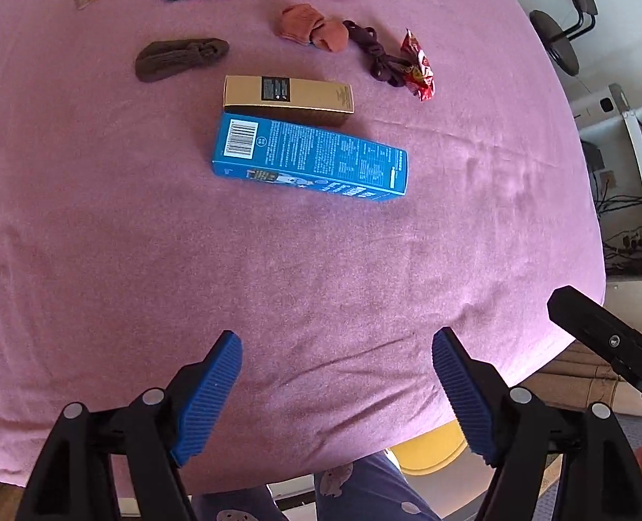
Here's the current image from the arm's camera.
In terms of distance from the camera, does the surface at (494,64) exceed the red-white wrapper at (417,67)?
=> yes
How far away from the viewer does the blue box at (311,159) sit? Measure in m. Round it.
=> The depth is 0.25 m.
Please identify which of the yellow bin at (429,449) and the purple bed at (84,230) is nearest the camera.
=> That would be the purple bed.
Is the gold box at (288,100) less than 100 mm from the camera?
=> no
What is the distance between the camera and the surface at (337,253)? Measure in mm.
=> Estimated at 297 mm.
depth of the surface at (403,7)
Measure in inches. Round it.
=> Roughly 14 in from the viewpoint.
